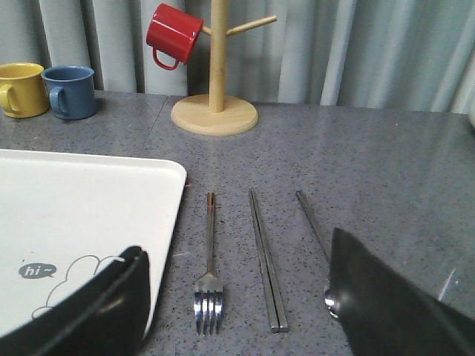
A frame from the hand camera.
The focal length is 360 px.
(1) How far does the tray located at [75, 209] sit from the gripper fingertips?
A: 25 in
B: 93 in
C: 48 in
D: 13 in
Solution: D
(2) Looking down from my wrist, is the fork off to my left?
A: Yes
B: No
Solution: A
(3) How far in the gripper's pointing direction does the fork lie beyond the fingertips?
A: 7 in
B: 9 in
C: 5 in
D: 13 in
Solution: A
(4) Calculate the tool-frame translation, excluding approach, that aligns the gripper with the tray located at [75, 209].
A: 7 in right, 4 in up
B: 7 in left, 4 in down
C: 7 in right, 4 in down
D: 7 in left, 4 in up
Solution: B
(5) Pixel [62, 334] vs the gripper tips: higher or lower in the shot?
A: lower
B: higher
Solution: A
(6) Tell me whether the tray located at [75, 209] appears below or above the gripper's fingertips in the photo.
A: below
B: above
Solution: B
